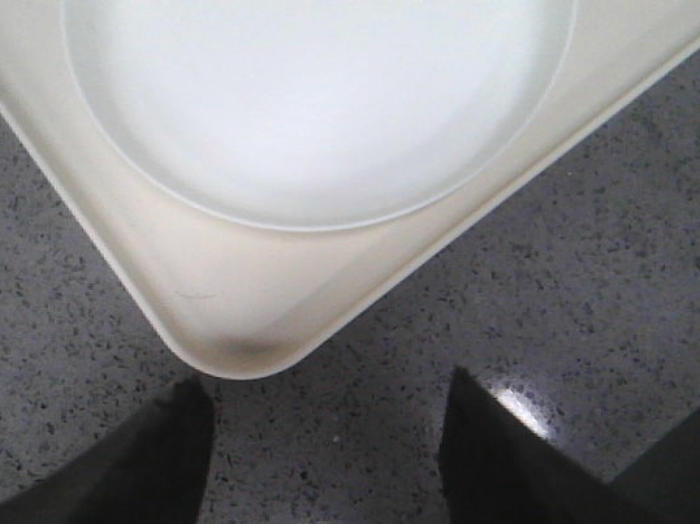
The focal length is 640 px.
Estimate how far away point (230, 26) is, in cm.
25.3
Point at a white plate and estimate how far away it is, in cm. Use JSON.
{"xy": [279, 113], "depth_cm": 24.3}
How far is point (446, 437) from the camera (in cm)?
12.2
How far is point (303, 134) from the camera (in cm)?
24.1
